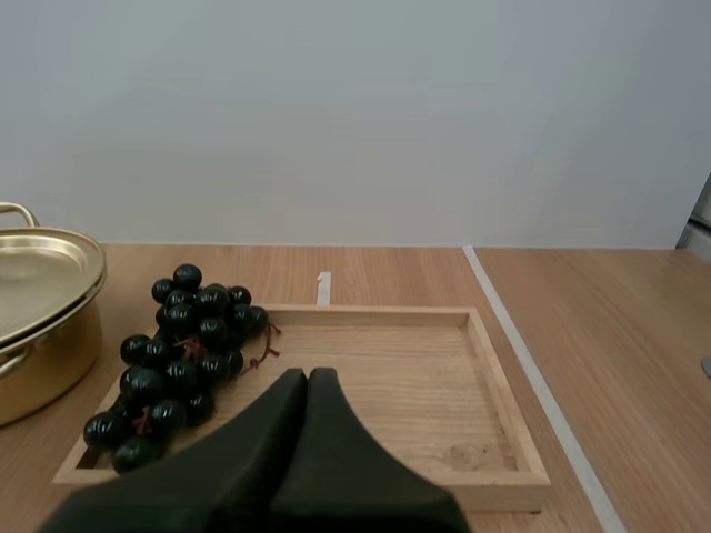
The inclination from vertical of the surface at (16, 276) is 77°.
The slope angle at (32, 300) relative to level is 6°.
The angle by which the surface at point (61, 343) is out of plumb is 14°.
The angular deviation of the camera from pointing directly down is 59°.
